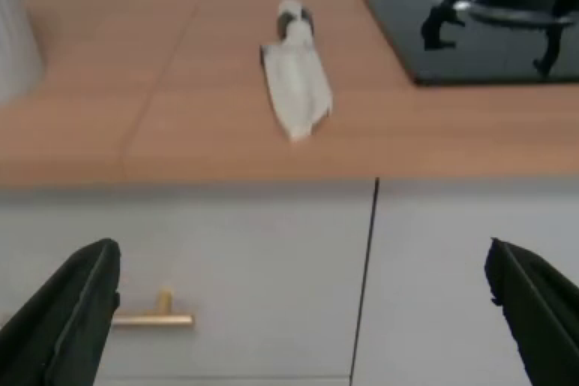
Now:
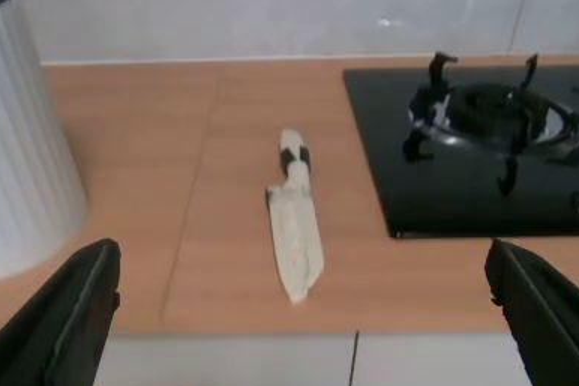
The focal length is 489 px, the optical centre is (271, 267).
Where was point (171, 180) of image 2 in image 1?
[147, 47]
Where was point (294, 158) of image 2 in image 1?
[295, 18]
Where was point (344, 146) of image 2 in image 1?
[353, 20]
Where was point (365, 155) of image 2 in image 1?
[378, 26]
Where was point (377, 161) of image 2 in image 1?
[393, 29]
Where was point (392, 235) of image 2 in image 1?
[413, 81]
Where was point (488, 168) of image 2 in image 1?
[526, 34]
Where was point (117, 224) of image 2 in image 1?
[79, 80]
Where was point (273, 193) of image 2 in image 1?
[269, 50]
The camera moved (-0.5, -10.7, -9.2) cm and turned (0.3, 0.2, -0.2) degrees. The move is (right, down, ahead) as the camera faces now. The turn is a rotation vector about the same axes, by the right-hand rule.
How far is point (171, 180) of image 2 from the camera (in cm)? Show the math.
Same point in image 1: (147, 47)
Lens distortion: small
With the camera's turn undone = (147, 47) rotated by (-0.3, -0.2, 0.2) degrees = (146, 49)
Parallax in y = 49 − 180 = -131 px
Pixels from centre = 49 − 267 = -218 px
Depth = (focal length × move down − pixels from centre × move ahead) ÷ parallax = (489 × (-10.7) − (-218) × (-9.2)) ÷ (-131) = (-5232.3 − 2005.6) ÷ (-131) = -7237.9 ÷ (-131) = 55.3 cm
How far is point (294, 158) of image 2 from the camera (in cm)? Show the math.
Same point in image 1: (295, 18)
Lens distortion: small
With the camera's turn undone = (295, 18) rotated by (-0.3, -0.2, 0.2) degrees = (294, 21)
Parallax in y = 21 − 158 = -137 px
Pixels from centre = 21 − 267 = -246 px
Depth = (focal length × move down − pixels from centre × move ahead) ÷ parallax = (489 × (-10.7) − (-246) × (-9.2)) ÷ (-137) = (-5232.3 − 2263.2) ÷ (-137) = -7495.5 ÷ (-137) = 54.7 cm
